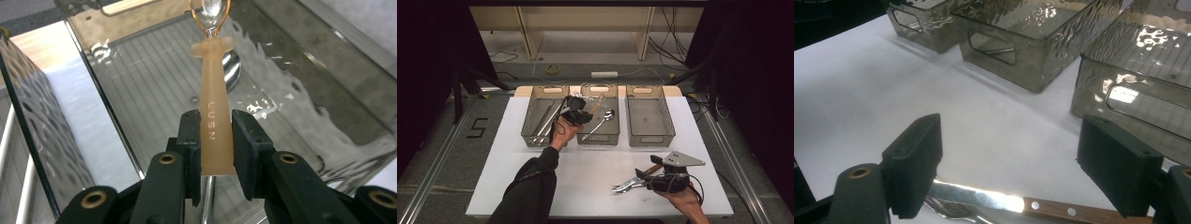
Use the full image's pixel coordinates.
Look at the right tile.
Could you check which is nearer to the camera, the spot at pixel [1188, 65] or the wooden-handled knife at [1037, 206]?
The wooden-handled knife at [1037, 206].
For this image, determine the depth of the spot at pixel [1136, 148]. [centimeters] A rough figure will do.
7cm.
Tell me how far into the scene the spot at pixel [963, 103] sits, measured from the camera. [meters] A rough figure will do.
0.27m.
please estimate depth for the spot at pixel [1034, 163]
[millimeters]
204mm.
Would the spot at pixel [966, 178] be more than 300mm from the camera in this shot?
Nope.
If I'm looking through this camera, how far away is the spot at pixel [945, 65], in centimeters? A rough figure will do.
34cm.
